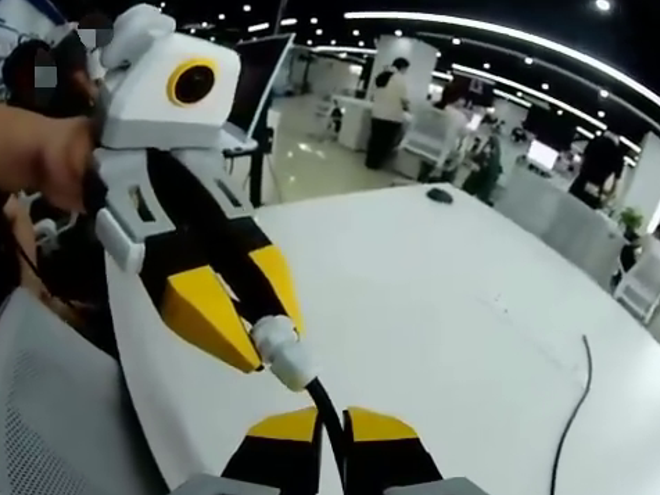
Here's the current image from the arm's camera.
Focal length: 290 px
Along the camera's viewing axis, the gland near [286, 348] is 11.1 centimeters out.
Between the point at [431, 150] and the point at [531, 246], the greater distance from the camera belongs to the point at [431, 150].
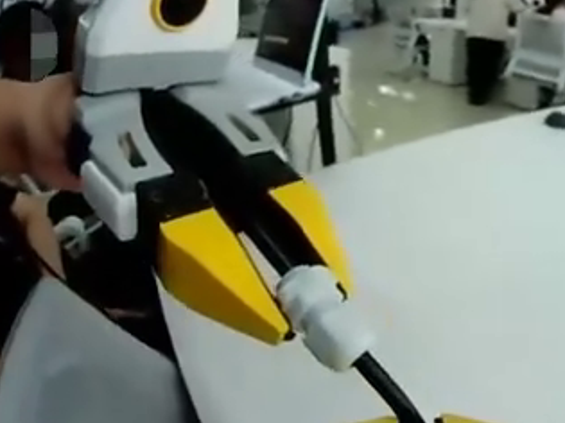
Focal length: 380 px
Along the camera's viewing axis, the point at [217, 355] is 36.4 centimeters out.
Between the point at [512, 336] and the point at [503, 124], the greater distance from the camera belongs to the point at [503, 124].
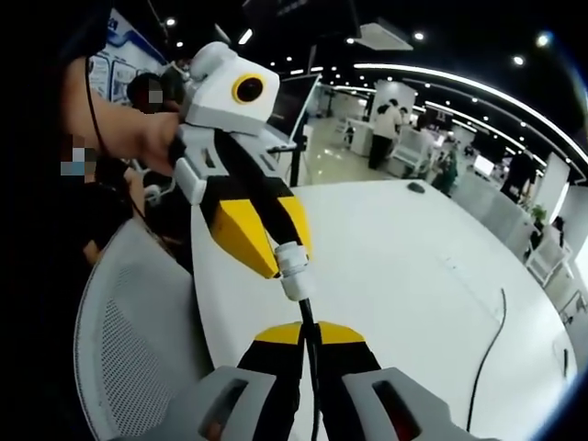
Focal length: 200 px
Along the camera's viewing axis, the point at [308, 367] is 22.5 centimeters out.
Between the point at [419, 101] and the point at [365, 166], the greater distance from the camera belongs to the point at [419, 101].
